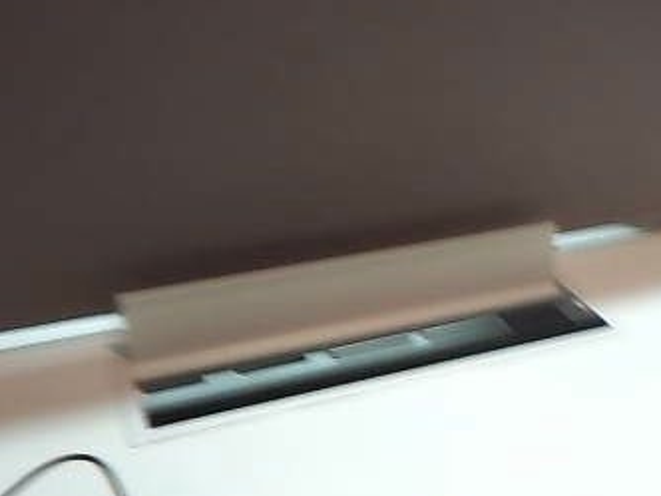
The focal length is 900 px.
- straight-line distance the surface at [427, 92] to the surface at [580, 222] (inches): 8.8
- straight-line distance the surface at [273, 425] to the surface at [333, 248] (inches): 7.6
- straight-line distance the surface at [526, 104] to the surface at [618, 16] (inches): 4.1
- depth order the surface at [273, 425] vs the surface at [413, 152] - farther: surface at [413, 152]
- distance from camera to the surface at [580, 222] (inches): 33.6
- depth of the surface at [427, 92] (inches): 29.0
- the surface at [333, 248] distance from lens (inches): 30.5
